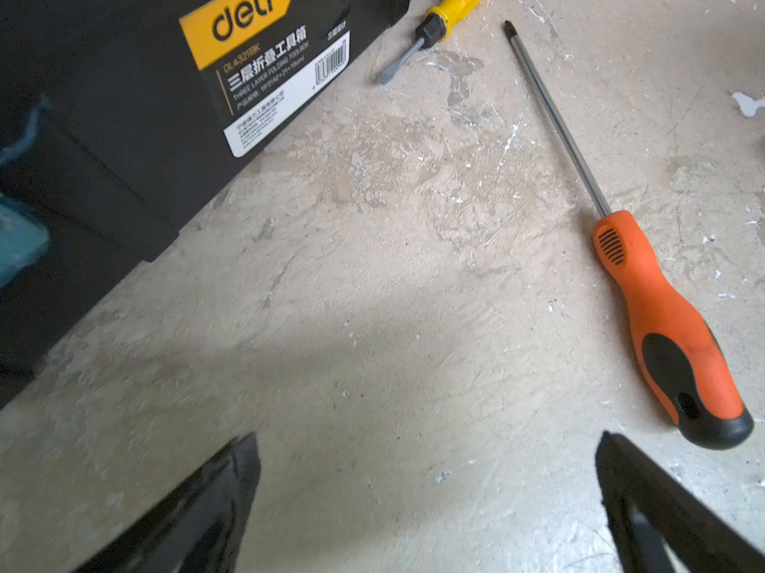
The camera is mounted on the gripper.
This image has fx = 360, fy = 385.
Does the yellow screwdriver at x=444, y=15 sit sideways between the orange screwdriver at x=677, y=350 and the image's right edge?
No.

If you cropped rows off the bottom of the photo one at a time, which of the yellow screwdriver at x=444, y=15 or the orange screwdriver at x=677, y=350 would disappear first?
The orange screwdriver.

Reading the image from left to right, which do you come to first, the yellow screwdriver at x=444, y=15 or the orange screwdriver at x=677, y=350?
The yellow screwdriver.

